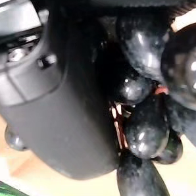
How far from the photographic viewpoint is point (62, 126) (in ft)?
0.227

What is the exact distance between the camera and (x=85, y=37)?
0.076 meters

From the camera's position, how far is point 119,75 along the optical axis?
0.267 feet

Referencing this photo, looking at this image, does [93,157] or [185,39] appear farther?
[93,157]

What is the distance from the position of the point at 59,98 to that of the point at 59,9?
1.07 inches

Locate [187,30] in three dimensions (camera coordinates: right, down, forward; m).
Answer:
(0.028, -0.021, 0.060)

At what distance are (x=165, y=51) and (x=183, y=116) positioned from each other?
0.029 metres

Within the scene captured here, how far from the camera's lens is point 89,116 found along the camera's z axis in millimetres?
73

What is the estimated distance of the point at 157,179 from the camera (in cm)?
9.5

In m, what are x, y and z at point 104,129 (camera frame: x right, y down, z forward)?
(0.003, 0.013, 0.081)

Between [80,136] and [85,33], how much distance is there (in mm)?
40

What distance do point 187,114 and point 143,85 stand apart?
0.78 inches

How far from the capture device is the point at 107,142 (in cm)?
8.4

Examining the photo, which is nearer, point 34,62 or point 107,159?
point 34,62

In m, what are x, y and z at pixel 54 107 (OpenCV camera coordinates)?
(-0.013, 0.003, 0.063)

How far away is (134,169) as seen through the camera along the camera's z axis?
93mm

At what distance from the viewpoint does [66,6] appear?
0.204ft

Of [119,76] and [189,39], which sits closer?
[189,39]

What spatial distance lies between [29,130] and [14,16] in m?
0.037

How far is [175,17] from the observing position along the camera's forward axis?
0.072 meters
